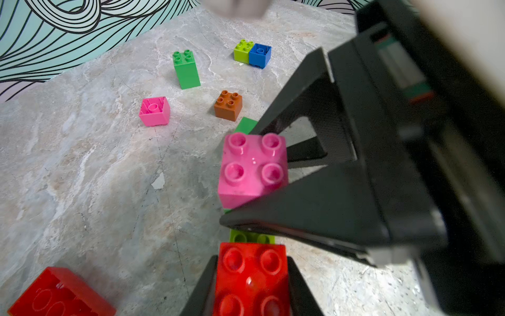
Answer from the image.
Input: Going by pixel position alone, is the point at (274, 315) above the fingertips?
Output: no
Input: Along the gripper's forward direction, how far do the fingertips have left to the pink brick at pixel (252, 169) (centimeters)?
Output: 0.8 cm
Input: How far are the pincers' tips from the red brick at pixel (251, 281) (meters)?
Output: 0.022 m
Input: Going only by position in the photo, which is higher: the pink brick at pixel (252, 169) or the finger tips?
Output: the pink brick at pixel (252, 169)
